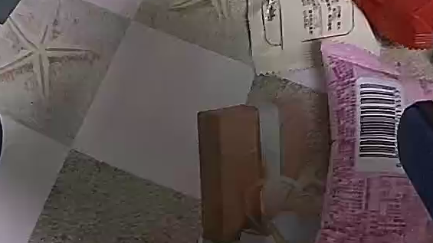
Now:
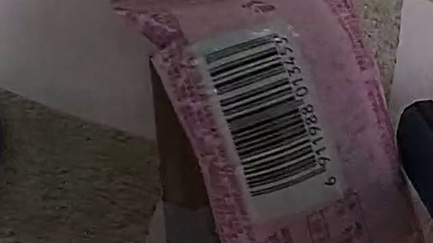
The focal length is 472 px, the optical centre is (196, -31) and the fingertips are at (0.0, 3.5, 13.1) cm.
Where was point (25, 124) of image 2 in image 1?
[113, 184]
